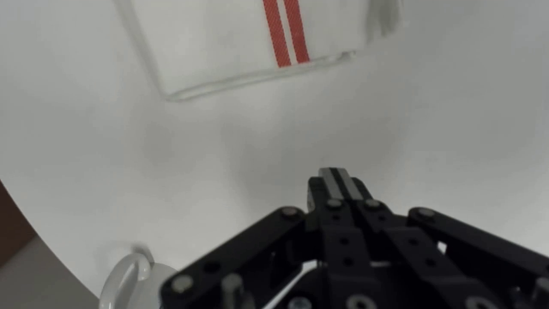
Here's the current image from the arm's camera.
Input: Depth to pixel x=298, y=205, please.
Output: about 30.7 cm
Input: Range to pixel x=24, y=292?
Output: about 103.7 cm
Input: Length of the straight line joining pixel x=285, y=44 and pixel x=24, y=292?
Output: about 126.9 cm
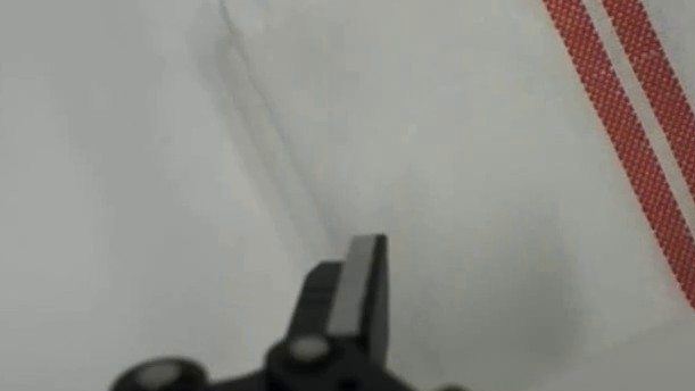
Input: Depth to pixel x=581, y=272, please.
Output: about 26.3 cm
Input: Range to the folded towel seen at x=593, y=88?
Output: about 24.4 cm
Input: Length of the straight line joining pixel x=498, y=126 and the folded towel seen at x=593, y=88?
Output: about 3.2 cm
